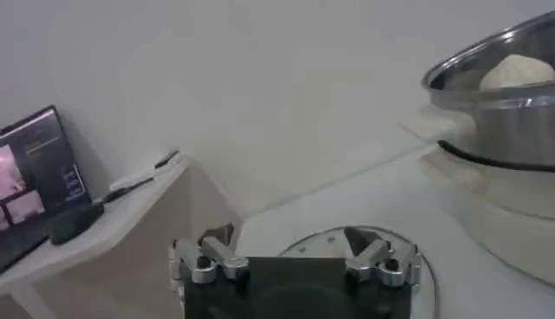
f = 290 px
Prompt: From where the camera sits, does the spot at (455, 21) lie nearer than the spot at (428, 237)? Return a boolean.
Response: False

Prompt: Out of the spot at (319, 227) and the spot at (521, 244), which one is the farther away? Tell me briefly.
Response: The spot at (319, 227), by depth.

Prompt: I want to know how far the spot at (199, 176) is from the camera. Answer in a sentence.
Response: Its depth is about 29.0 in.

Prompt: I want the one farther from the camera, the spot at (139, 103) or the spot at (121, 283). Answer in a sentence.
Response: I think the spot at (121, 283).

Prompt: Distance from the spot at (121, 283) to the spot at (139, 103)? Tell me briefly.
Response: 21.8 in

